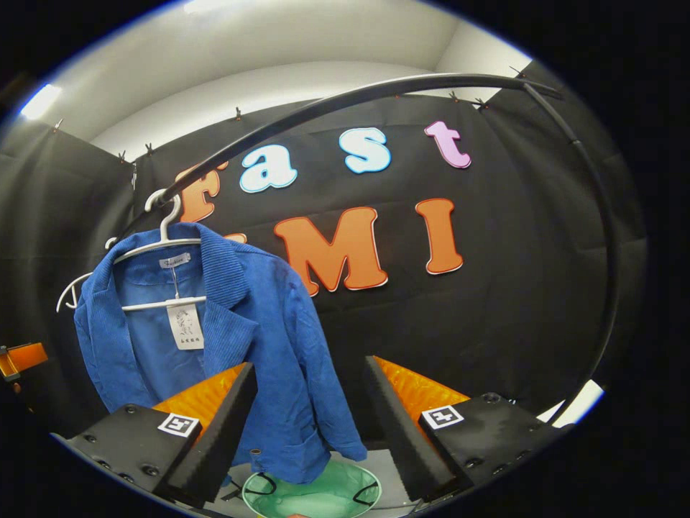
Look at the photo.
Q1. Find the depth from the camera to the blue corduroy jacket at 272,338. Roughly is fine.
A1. ~283 mm.

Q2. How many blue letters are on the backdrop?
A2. Two

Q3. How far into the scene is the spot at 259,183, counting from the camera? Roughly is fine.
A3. ~825 mm.

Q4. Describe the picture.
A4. A fisheye view past an open gripper shows a blue corduroy jacket on a white hanger, a green basket below it, and colourful letters on a black backdrop.

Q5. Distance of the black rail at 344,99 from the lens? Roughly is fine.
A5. ~157 mm.

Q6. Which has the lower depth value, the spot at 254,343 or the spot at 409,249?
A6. The spot at 254,343.

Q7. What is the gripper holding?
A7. Nothing, it's open

